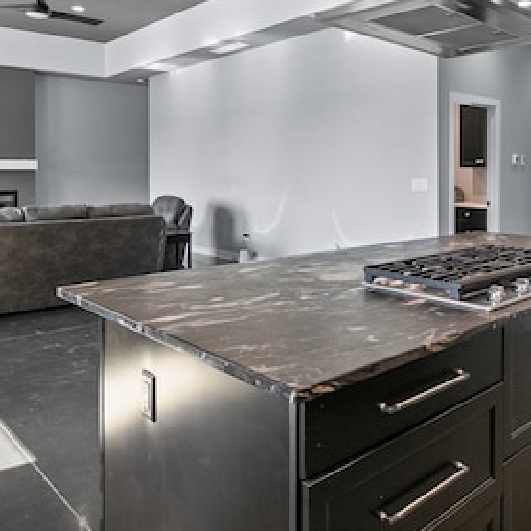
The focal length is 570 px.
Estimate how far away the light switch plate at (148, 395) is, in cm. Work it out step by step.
Edge pixels: (148, 369), (149, 421)
True span ≈ 12.9 cm
Apparent span = √((149 − 148)² + (421 − 369)²) = 52 px
Distance = focal length × true span / apparent span = 570 × 12.9 / 52 = 141.4 cm
